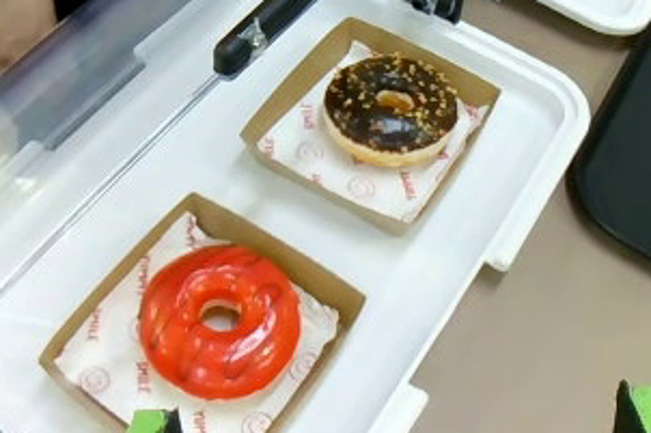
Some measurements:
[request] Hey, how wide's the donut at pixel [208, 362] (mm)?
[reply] about 89 millimetres
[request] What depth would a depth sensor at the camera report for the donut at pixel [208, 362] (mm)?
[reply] about 406 millimetres
